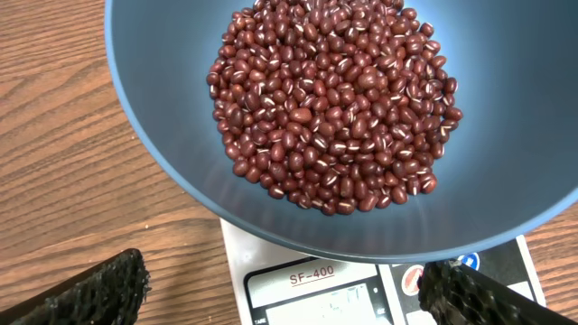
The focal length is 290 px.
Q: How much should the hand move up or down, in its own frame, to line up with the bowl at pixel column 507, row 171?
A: Move the gripper 2.5 centimetres up.
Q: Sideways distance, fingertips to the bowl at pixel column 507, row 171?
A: It comes to 7.7 centimetres right.
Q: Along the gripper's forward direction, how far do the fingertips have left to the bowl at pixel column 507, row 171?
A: Approx. 2.0 centimetres.
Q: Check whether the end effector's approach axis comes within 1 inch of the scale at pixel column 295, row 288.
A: no
